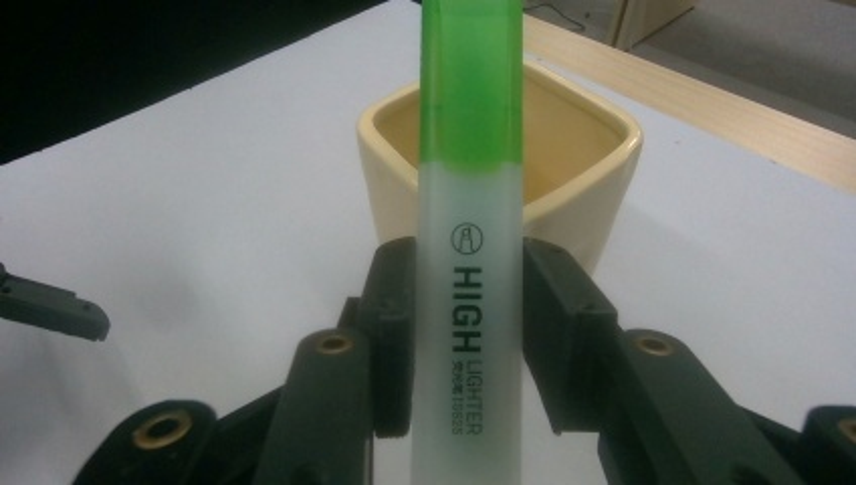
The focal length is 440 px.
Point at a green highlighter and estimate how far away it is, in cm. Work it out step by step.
Pixel: (471, 150)
Endpoints: (418, 241), (521, 243)
Size in the image = √((521 − 418)² + (243 − 241)²) = 103 px
Physical size ≈ 2.0 cm
Depth = focal length × physical size / size in the image = 440 × 2.0 / 103 = 8.5 cm
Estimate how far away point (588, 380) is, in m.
0.071
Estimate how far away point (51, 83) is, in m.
0.369
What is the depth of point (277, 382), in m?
0.221
